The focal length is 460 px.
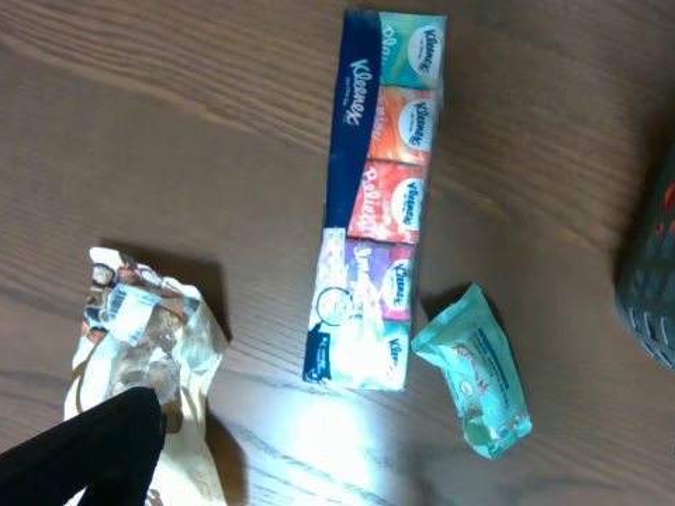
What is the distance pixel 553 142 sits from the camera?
0.36 m

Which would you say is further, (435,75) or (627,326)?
(627,326)

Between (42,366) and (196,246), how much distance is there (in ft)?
0.54

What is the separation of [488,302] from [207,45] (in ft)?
1.03

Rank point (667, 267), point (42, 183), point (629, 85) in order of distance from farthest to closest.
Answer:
point (42, 183) > point (629, 85) > point (667, 267)

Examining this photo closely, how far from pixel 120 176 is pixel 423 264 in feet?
0.86

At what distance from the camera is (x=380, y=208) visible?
31.7cm

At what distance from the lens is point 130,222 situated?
393mm

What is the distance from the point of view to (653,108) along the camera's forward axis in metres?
0.36

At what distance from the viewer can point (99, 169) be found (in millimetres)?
394

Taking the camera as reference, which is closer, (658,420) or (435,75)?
(435,75)

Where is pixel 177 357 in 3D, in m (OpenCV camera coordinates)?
(-0.113, 0.075, 0.338)

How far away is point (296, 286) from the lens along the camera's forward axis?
0.38m

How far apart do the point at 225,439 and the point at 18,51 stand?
36.3 cm

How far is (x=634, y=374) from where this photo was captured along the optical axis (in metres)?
0.36

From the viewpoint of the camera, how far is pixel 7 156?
39.9 centimetres

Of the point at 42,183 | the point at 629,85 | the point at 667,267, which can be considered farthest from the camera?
the point at 42,183

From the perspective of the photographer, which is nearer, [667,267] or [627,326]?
[667,267]

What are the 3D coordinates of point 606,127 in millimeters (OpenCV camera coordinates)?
(225, -105, 361)

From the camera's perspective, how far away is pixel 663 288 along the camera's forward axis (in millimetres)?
278

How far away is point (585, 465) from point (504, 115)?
11.96 inches

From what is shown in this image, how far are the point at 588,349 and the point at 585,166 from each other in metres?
0.15

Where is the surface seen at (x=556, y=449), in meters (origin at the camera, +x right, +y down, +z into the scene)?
(0.185, 0.166, 0.369)
